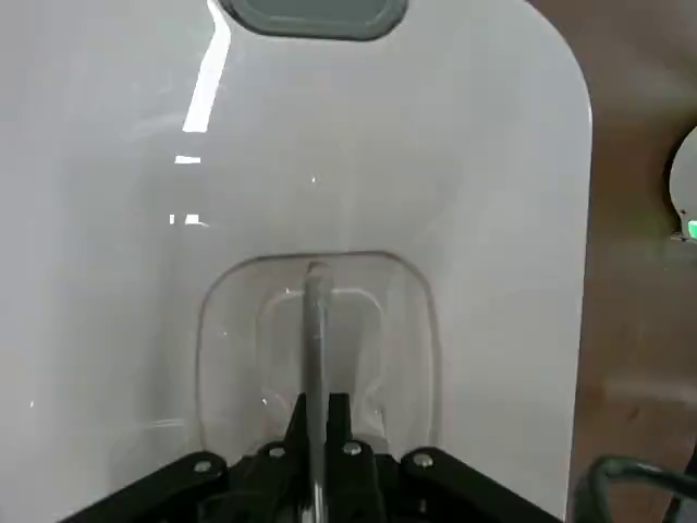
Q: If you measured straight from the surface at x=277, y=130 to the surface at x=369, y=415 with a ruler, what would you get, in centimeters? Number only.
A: 11.3
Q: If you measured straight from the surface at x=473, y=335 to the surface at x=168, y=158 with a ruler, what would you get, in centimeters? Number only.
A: 12.9
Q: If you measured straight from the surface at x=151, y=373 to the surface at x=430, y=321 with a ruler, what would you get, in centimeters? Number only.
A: 10.6
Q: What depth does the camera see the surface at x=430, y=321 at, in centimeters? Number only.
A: 16.5
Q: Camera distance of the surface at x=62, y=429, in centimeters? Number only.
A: 14.5
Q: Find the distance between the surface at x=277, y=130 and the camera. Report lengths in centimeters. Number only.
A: 14.6
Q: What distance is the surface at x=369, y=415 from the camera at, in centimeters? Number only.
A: 16.7
